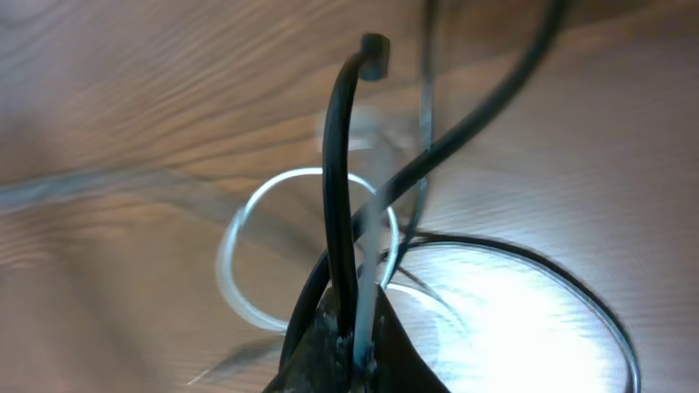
From this vantage point, how far off is point [587, 334] (millimeters)?
Answer: approx. 185 millimetres
Of point [476, 274] and point [686, 186], which sits deeper in the scene?
Answer: point [476, 274]
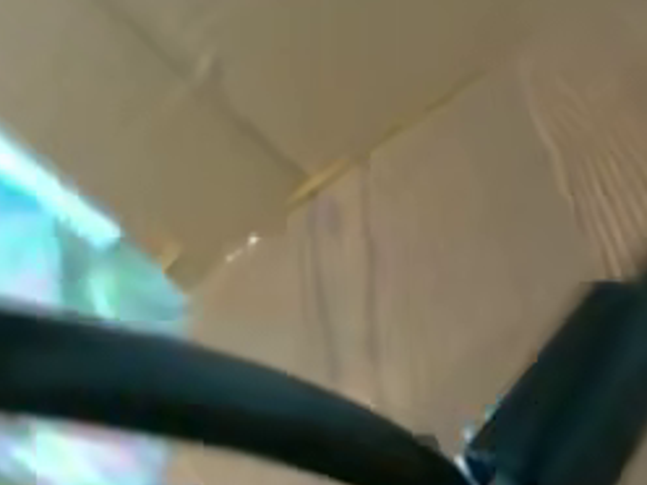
From this vantage point, how far off is point [139, 452] (millimeters)?
Answer: approx. 1223 millimetres
Of point [390, 92] and point [450, 243], which sits deeper in the scene?
Answer: point [390, 92]
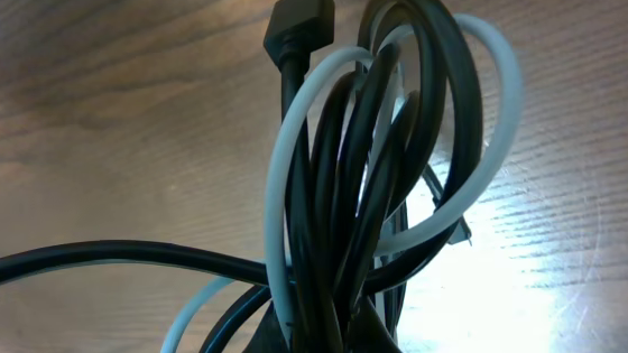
From this vantage point, how far off is point [213, 57] (millimeters)?
Answer: approx. 200 millimetres
Of point [367, 347] and point [0, 26], which sits deeper in the scene?
Answer: point [0, 26]
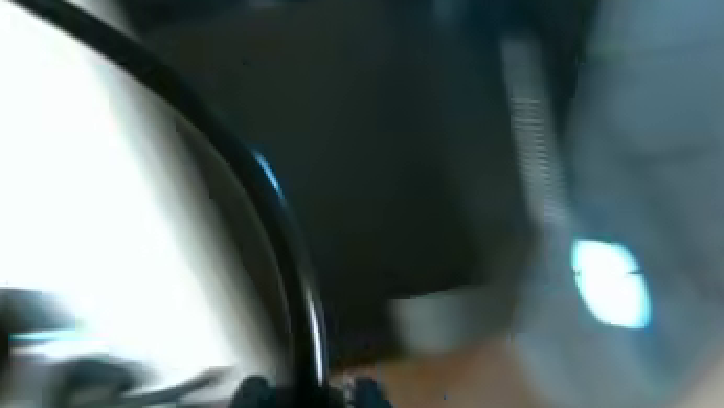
From this vantage point, how far off is point [718, 254] (millimeters)?
Answer: approx. 1362 millimetres
Of point [482, 120] and point [653, 329], which sits deeper in the scene?
Answer: point [653, 329]
